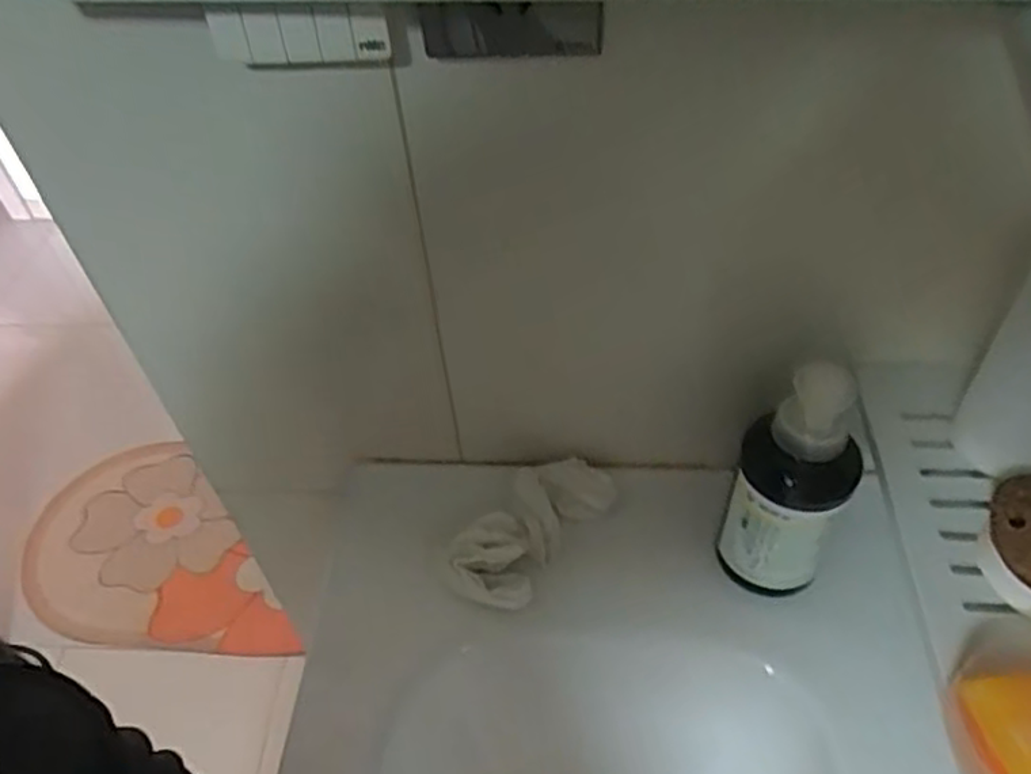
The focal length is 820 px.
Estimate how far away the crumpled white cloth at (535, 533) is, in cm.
59.4
